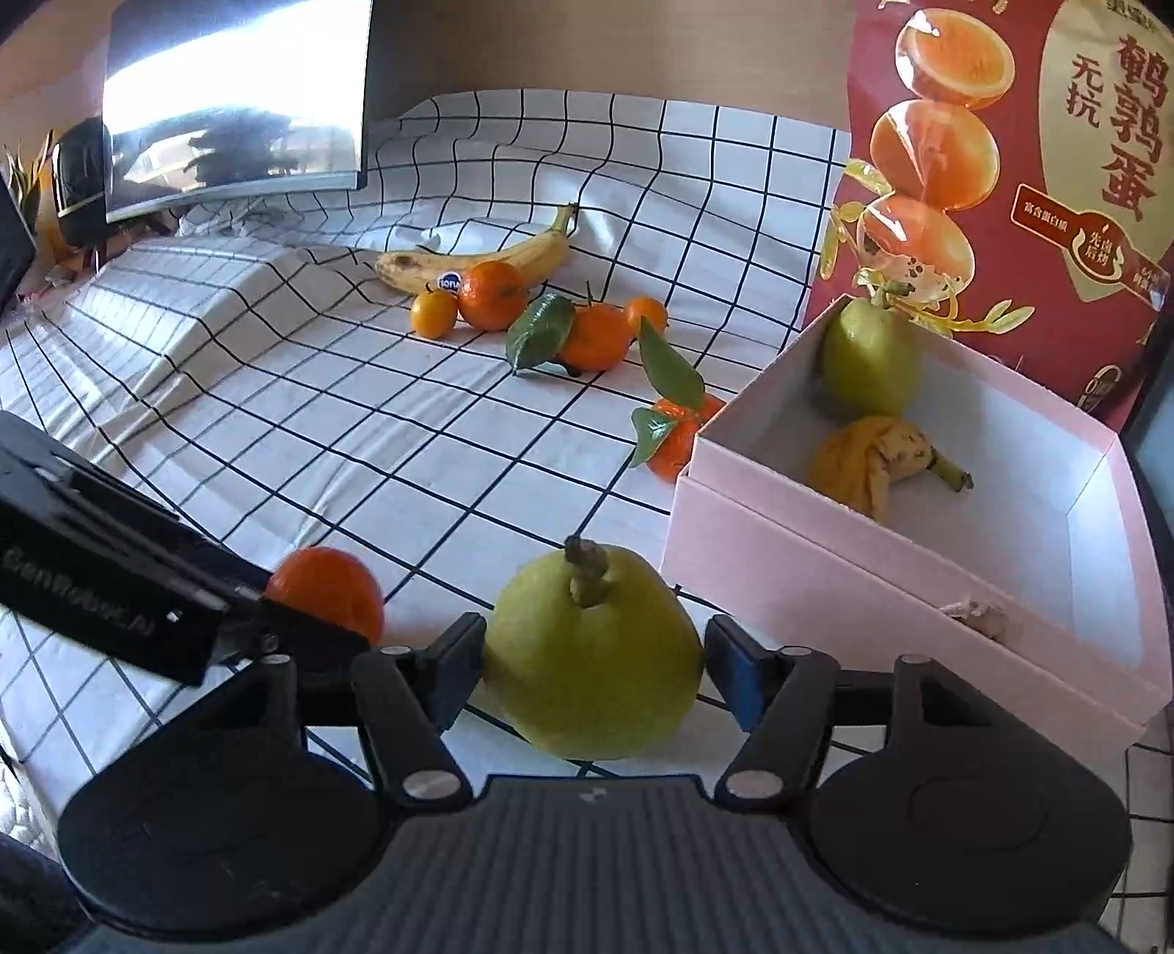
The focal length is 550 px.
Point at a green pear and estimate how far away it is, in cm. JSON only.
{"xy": [593, 661], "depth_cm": 11.3}
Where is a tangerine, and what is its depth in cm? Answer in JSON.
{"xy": [331, 591], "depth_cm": 15.1}
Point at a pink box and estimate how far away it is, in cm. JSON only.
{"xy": [844, 580], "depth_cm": 15.5}
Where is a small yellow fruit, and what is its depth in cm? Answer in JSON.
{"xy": [434, 312], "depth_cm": 33.2}
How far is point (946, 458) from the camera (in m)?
0.255
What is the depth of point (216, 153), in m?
0.421
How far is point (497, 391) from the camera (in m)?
0.303
